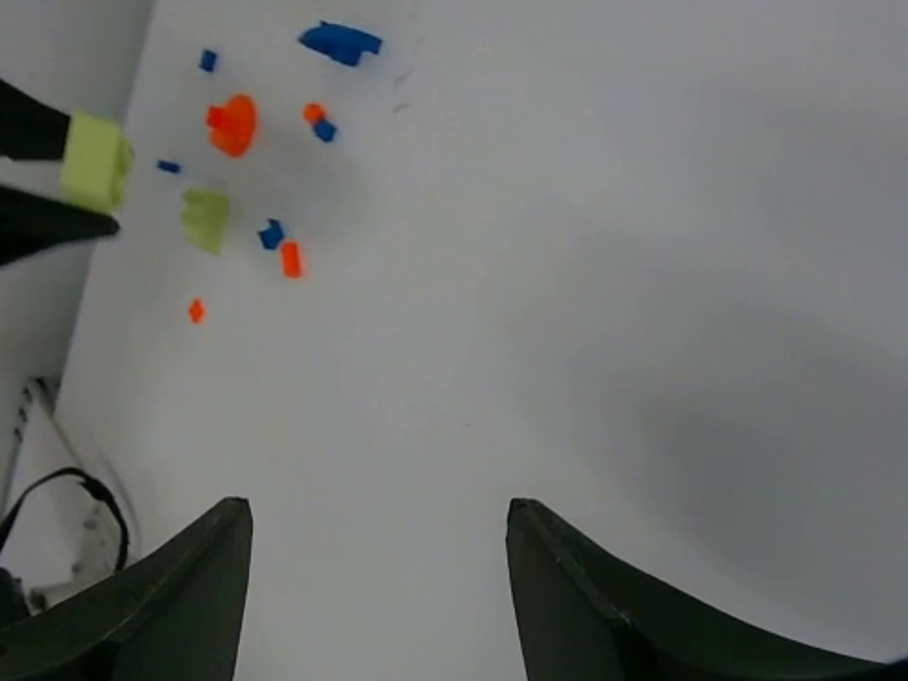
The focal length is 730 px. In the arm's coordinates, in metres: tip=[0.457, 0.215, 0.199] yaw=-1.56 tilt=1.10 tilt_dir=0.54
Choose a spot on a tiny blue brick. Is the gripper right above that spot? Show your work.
Tiny blue brick: pixel (274, 235)
Going straight down, the gripper lands at: (742, 463)
Offset right in the image ≈ -0.317 m
Offset up in the image ≈ 0.153 m
Image right, in the arm's axes = (cos(yaw), sin(yaw)) = (cos(-1.56), sin(-1.56)) = (0.011, -1.000)
Image up, in the arm's axes = (-sin(yaw), cos(yaw)) = (1.000, 0.011)
Move = offset right * image right + offset up * image up = -0.317 * (0.011, -1.000) + 0.153 * (1.000, 0.011) = (0.150, 0.319) m
New position = tip + move = (0.457, 0.215) + (0.150, 0.319) = (0.607, 0.534) m
Distance to move = sqrt(0.150^2 + 0.319^2) = 0.353 m
Lined up (within 0.02 m)? 0.353 >= 0.02, so no
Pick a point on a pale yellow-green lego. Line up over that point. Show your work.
Pale yellow-green lego: pixel (96, 161)
Going straight down, the gripper lands at: (742, 463)
Offset right in the image ≈ -0.182 m
Offset up in the image ≈ 0.125 m
Image right, in the arm's axes = (cos(yaw), sin(yaw)) = (cos(-1.56), sin(-1.56)) = (0.011, -1.000)
Image up, in the arm's axes = (-sin(yaw), cos(yaw)) = (1.000, 0.011)
Move = offset right * image right + offset up * image up = -0.182 * (0.011, -1.000) + 0.125 * (1.000, 0.011) = (0.123, 0.183) m
New position = tip + move = (0.457, 0.215) + (0.123, 0.183) = (0.580, 0.398) m
Distance to move = sqrt(0.123^2 + 0.183^2) = 0.220 m
Lined up already (within 0.02 m)? 0.220 >= 0.02, so no
